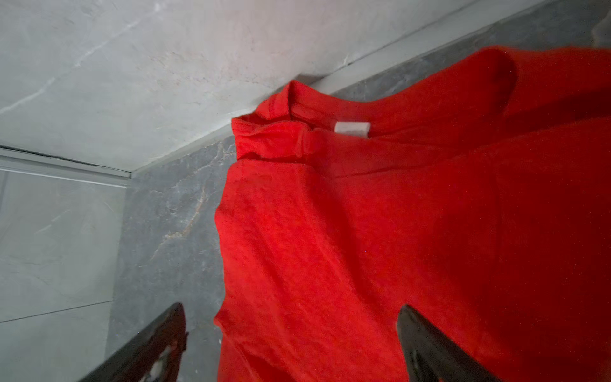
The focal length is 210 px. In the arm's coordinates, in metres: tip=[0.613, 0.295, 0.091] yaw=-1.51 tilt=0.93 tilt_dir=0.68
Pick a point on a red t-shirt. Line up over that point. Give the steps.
Red t-shirt: at (450, 215)
Going straight down, the gripper lands at: (343, 292)
Offset right in the picture: about 0.062 m
Offset up in the picture: about 0.041 m
Picture right, in the arm's axes = (cos(yaw), sin(yaw)) = (cos(-1.51), sin(-1.51)) = (0.061, -0.998)
Picture up, in the arm's axes = (-sin(yaw), cos(yaw)) = (0.998, 0.061)
Move = offset right * picture right + offset up * picture up = 0.062 * (0.061, -0.998) + 0.041 * (0.998, 0.061) = (0.045, -0.059) m
Target = tip + move = (0.613, 0.295) + (0.045, -0.059) = (0.658, 0.236) m
Length of the move = sqrt(0.045^2 + (-0.059)^2) = 0.074 m
Lined up before the move (within 0.02 m)? 0.074 >= 0.02, so no
